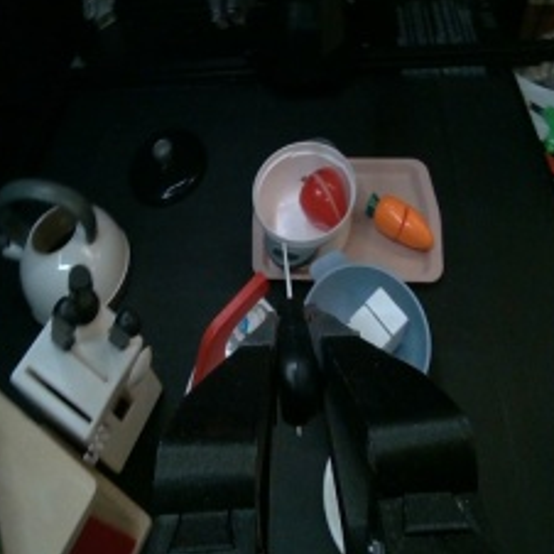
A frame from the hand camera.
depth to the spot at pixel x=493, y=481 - 13.3 in
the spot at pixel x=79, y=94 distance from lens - 25.8 in
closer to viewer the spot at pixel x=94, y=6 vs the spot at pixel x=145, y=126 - the spot at pixel x=145, y=126
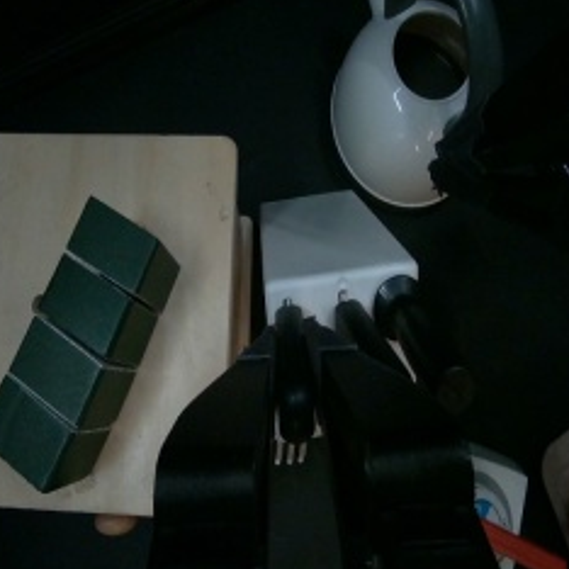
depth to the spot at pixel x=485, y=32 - 8.3 in
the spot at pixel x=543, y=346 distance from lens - 11.5 in
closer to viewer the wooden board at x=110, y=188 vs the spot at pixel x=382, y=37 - the wooden board at x=110, y=188
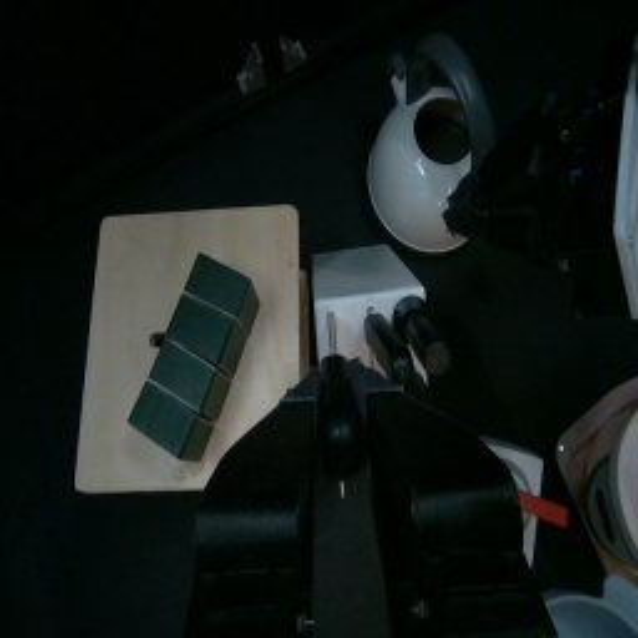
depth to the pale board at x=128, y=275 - 10.8 in
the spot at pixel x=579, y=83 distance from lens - 16.4 in
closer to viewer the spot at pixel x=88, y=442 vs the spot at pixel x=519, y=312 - the spot at pixel x=88, y=442
